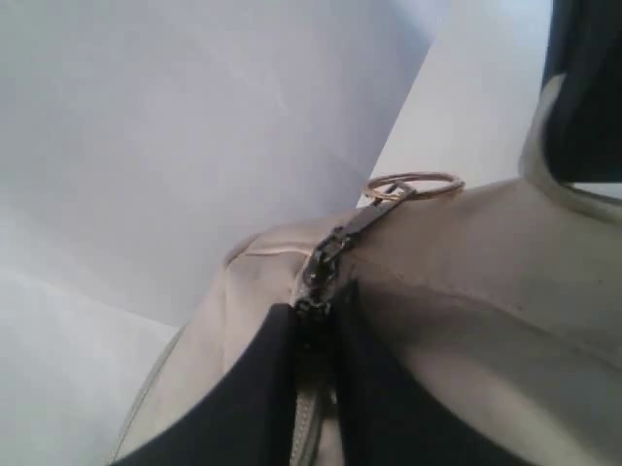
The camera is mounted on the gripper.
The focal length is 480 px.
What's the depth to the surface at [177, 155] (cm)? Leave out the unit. 41.5
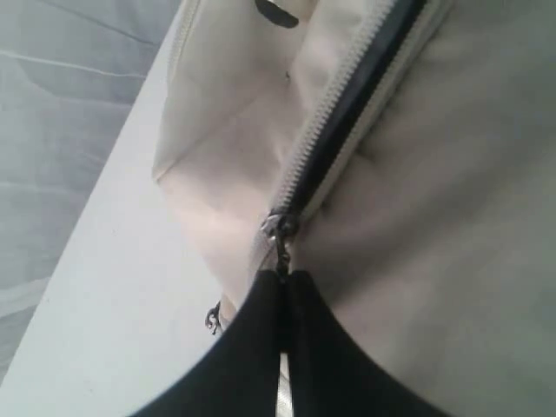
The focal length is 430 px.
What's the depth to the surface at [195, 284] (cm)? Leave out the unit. 39.8
